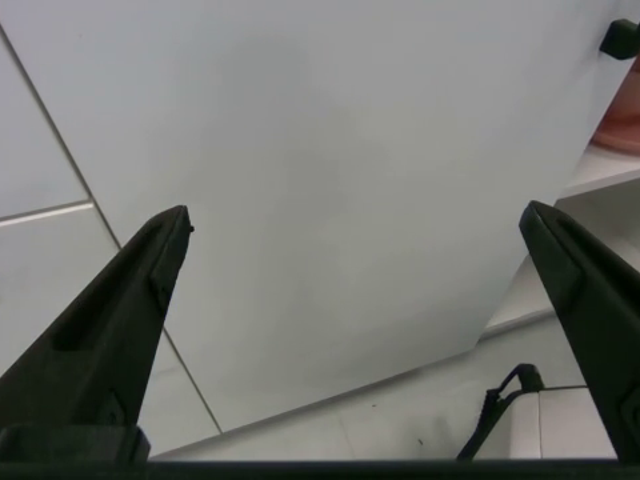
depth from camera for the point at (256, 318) 13.8 inches
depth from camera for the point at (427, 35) 8.3 inches
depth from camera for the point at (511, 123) 11.0 inches
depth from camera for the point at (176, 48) 7.1 inches
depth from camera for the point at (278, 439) 25.1 inches
